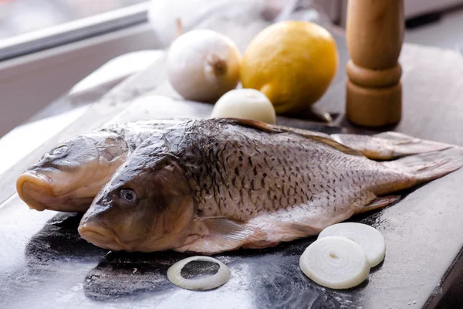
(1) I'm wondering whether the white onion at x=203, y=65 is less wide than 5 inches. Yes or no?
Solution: Yes
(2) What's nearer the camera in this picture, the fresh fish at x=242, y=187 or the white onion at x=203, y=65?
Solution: The fresh fish, I think.
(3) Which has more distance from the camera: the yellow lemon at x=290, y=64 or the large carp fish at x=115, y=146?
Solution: The yellow lemon is more distant.
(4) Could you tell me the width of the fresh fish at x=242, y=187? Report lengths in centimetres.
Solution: roughly 8.3 centimetres
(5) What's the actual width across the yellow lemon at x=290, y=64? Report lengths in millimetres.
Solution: Somewhere near 72 millimetres.
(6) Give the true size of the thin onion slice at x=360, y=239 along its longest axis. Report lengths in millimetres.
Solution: 40 millimetres.
